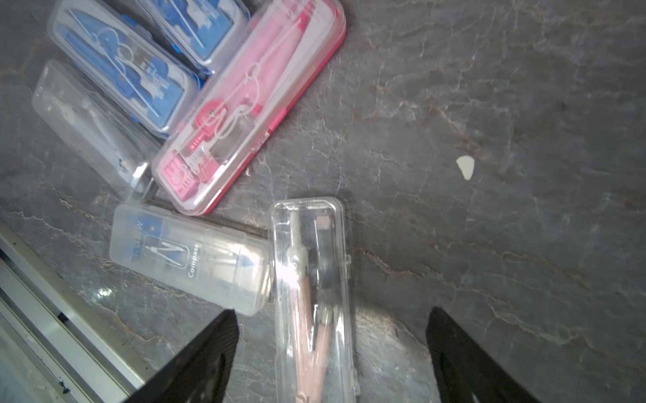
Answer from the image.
(1) which way do i move the gripper sideways to line up with the pink case at [243, 104]?
Solution: left
(2) Tell me the move, in the camera's own directions (left/right, up/down, forward/back), that brings the blue case at [153, 87] to where the pink case at [243, 104] is. Give it in cm. No need to be exact. Positive means right and down and forward.
Solution: [7, 2, -2]
